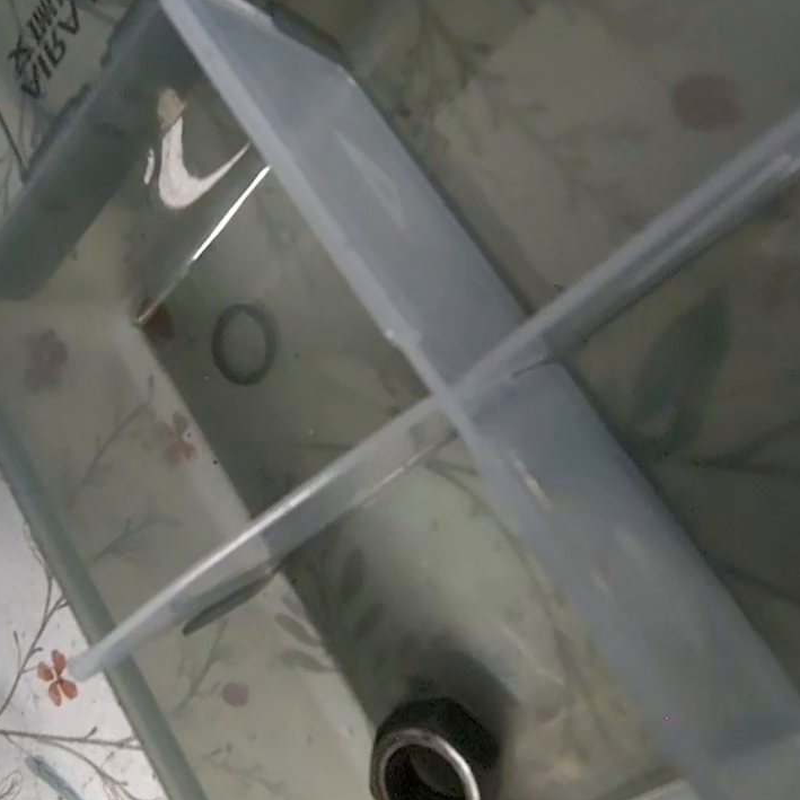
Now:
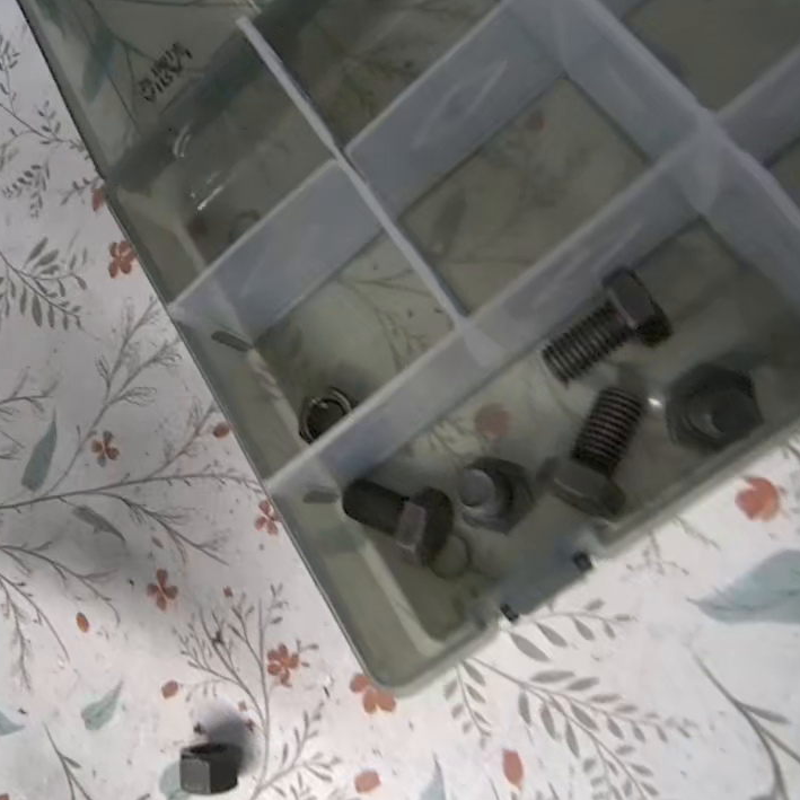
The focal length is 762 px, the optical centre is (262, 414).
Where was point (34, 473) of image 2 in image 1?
out of view
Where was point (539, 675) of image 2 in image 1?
out of view
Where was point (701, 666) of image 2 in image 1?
out of view
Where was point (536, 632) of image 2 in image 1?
out of view
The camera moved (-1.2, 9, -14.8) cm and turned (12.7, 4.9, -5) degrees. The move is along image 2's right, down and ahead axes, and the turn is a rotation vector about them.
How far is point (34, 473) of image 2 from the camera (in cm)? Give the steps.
Same point in image 1: out of view, so can't triangulate
Estimated depth: about 34.4 cm
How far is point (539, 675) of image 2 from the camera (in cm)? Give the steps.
Same point in image 1: out of view, so can't triangulate
Estimated depth: about 23.8 cm
